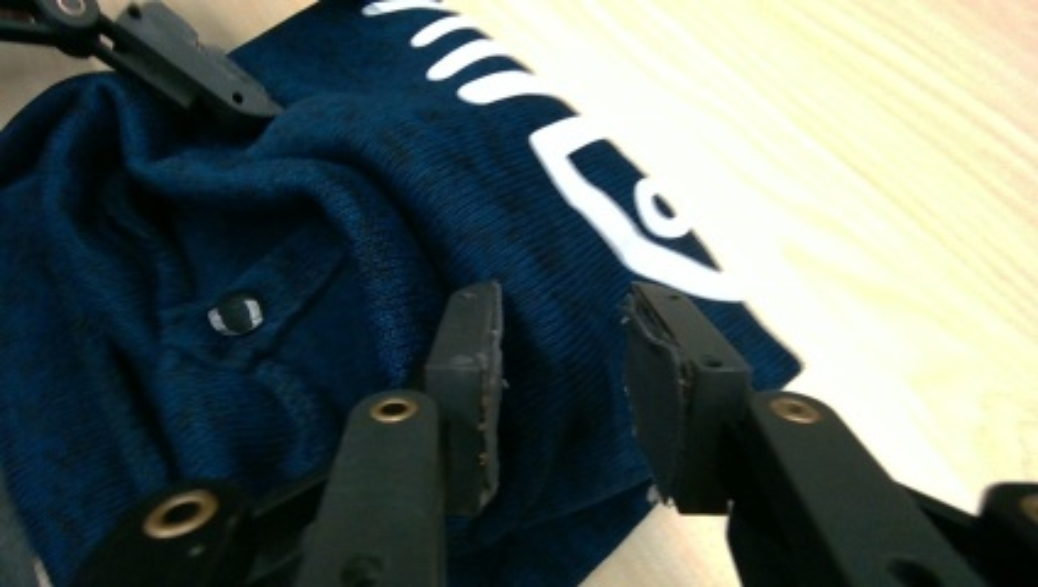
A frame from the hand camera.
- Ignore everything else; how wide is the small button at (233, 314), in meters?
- roughly 0.014 meters
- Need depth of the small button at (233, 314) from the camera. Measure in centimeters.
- Depth: 14.0 centimeters.
